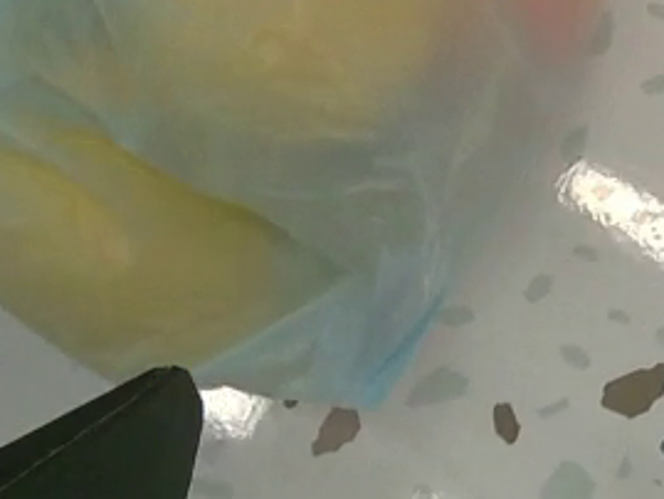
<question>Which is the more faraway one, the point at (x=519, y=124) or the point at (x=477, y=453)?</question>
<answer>The point at (x=477, y=453).</answer>
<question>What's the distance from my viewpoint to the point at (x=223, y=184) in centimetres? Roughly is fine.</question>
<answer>20 centimeters.</answer>
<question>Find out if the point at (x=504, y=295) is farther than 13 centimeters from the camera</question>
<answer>Yes.</answer>
